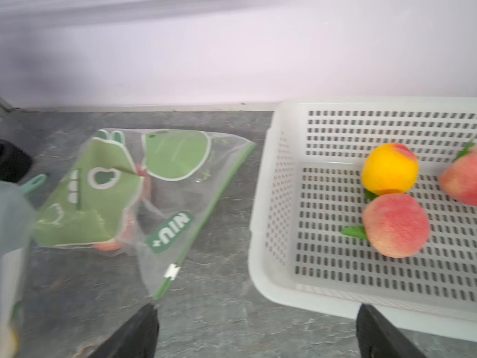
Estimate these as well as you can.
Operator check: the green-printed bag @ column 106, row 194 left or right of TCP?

left

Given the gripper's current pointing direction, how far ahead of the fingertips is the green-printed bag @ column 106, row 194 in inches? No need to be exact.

9 inches

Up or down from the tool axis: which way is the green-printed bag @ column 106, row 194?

down

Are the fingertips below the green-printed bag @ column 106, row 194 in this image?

yes

